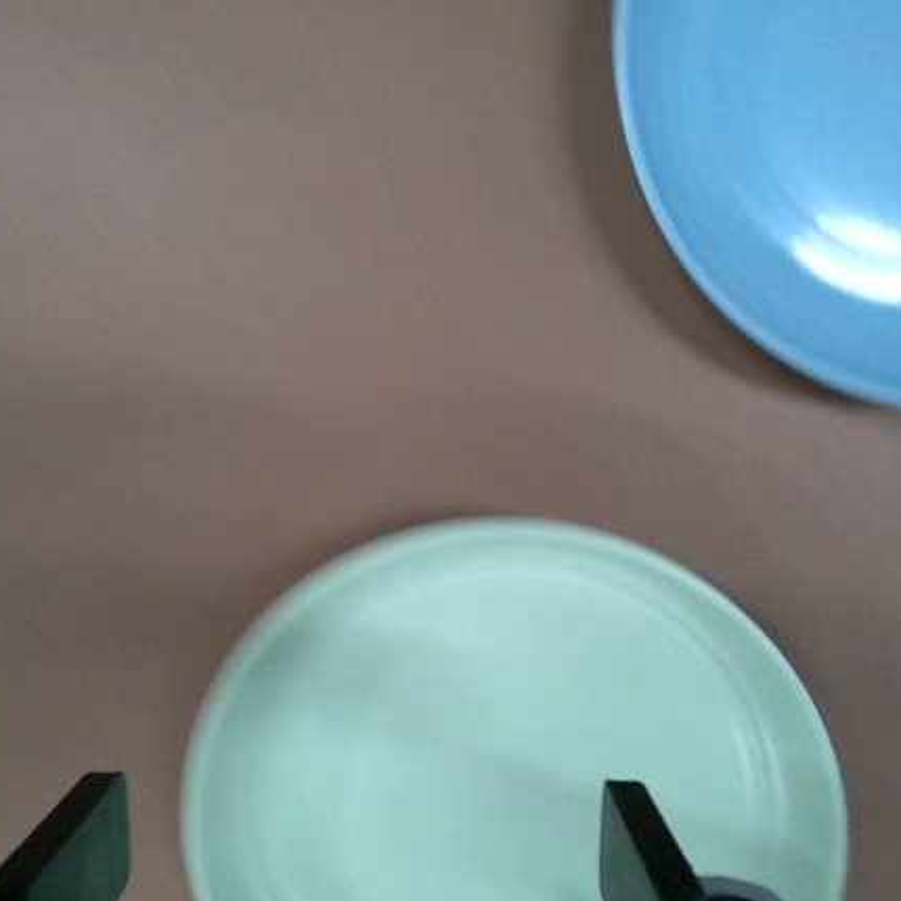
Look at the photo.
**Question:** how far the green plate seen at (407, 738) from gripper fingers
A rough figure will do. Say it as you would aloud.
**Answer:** Ten centimetres

